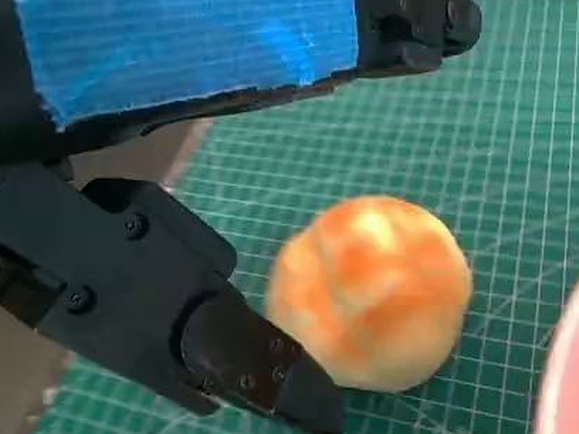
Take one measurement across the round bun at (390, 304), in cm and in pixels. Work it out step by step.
Physical size ≈ 6.8 cm
Edges: (309, 225), (446, 359)
Size in the image = √((446 - 309)² + (359 - 225)²) = 192 px
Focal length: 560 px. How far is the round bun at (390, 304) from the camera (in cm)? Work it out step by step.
Distance from the camera = focal length · physical size / size in the image = 560 · 6.8 / 192 = 19.8 cm
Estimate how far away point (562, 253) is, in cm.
23.5
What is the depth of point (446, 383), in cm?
21.0
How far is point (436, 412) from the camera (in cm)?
20.5
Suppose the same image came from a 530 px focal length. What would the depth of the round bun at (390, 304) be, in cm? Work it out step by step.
Distance from the camera = focal length · physical size / size in the image = 530 · 6.8 / 192 = 18.8 cm
